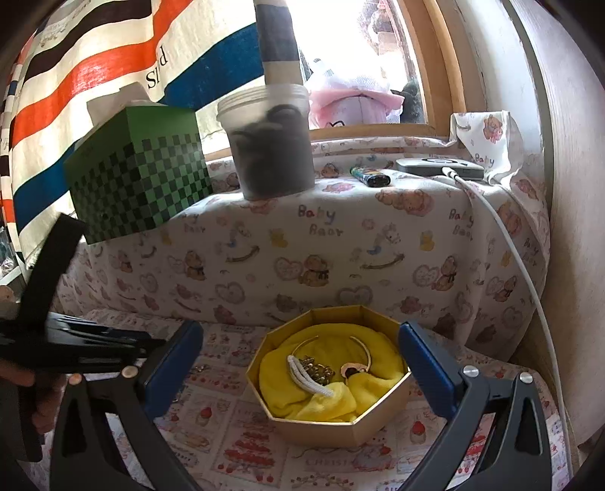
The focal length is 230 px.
> Measure the plastic jar near (270, 144) to pixel (129, 199), straight line.
around 157 millimetres
> Measure pixel (363, 354) to pixel (333, 128), straight line.
around 299 millimetres
> Measure pixel (280, 82) to pixel (107, 247), straight line.
around 316 millimetres
